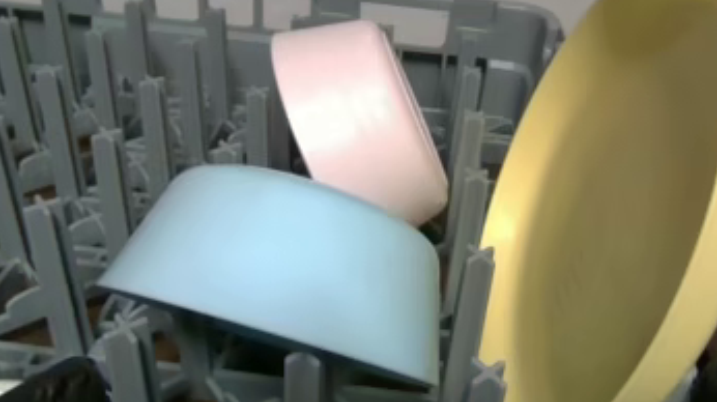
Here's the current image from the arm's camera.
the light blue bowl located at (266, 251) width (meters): 0.05
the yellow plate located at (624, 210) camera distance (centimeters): 26
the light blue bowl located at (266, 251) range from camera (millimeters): 189
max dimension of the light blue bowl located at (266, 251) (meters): 0.10
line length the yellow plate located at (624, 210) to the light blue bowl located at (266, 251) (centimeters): 14
